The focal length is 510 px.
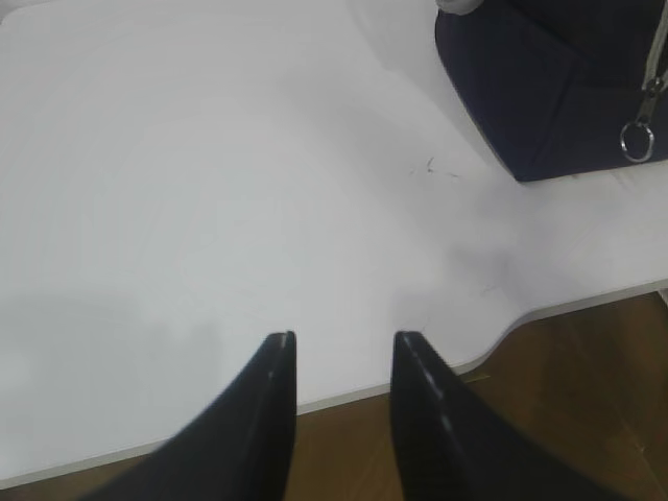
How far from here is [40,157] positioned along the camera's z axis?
0.47 meters

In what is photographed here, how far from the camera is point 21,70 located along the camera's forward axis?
55.9cm

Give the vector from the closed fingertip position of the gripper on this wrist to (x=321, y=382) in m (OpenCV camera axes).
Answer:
(-0.010, 0.063, 0.207)

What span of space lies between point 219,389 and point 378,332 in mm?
109

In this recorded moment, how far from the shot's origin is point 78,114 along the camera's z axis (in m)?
0.51

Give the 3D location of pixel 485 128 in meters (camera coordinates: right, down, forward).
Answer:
(0.128, -0.088, 0.434)

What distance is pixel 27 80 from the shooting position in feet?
1.80

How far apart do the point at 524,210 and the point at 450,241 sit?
0.221ft

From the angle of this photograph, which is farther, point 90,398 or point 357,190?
point 357,190

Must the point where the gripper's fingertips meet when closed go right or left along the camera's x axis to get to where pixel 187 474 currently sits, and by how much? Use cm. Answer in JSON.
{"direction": "left", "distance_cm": 2.1}

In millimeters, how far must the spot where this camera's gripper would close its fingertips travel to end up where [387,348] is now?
226

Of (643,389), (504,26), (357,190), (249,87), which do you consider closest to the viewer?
(504,26)

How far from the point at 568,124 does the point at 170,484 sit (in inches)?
14.74

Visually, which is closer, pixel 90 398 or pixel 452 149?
pixel 90 398

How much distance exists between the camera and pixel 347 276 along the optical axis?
1.231 ft

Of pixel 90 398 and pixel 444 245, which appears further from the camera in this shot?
pixel 444 245

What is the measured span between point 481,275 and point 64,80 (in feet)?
1.53

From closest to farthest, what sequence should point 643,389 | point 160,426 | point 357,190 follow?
point 160,426, point 357,190, point 643,389

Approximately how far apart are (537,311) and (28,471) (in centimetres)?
33.3

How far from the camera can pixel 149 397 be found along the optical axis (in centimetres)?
32.8

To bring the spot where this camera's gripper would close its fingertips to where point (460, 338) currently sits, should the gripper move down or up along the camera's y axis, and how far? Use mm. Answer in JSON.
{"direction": "down", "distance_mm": 38}

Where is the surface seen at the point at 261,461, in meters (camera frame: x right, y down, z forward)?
(-0.011, 0.034, 0.076)

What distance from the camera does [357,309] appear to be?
35.8 cm

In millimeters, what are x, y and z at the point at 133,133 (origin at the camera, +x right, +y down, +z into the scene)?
(-189, -94, 486)

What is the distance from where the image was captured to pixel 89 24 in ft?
2.00

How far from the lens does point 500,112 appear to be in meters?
0.41

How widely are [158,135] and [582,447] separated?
978 mm
